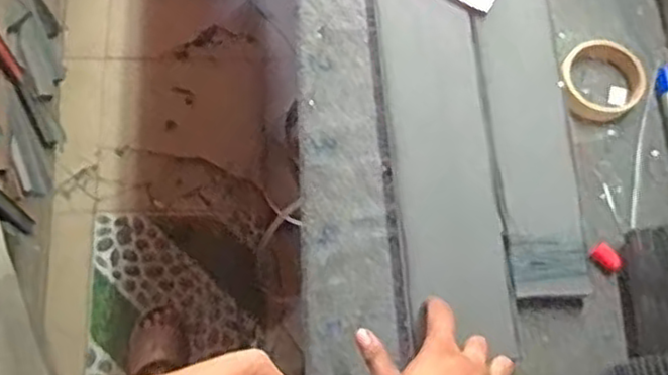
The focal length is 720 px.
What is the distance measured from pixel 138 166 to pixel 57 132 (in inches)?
7.89

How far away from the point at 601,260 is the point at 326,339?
0.957 feet

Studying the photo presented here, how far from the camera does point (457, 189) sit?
0.753m

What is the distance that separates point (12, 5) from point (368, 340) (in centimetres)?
94.0

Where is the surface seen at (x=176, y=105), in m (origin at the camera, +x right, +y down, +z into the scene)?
(-0.385, -0.200, 1.735)

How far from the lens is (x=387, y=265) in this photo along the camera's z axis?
73.6cm

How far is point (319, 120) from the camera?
0.775 metres

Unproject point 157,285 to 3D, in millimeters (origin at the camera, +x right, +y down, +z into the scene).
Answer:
(-393, 219, 1573)

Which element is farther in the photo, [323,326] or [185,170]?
[185,170]

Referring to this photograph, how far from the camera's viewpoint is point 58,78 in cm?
155.8

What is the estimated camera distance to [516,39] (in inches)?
31.35

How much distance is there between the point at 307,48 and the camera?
2.620 feet

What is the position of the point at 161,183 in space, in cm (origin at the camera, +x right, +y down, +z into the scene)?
(-39.6, -0.8, 163.0)

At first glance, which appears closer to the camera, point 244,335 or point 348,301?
point 348,301

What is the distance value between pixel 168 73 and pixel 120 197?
339 millimetres

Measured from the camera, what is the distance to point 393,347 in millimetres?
700

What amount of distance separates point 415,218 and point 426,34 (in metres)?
0.209

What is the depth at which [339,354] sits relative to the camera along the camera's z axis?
0.699 meters

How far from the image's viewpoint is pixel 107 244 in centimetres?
159.6

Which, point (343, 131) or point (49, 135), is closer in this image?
point (343, 131)

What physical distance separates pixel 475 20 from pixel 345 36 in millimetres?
141

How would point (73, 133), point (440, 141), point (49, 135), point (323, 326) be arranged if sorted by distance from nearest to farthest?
point (323, 326)
point (440, 141)
point (49, 135)
point (73, 133)

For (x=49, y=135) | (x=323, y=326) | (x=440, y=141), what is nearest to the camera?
(x=323, y=326)
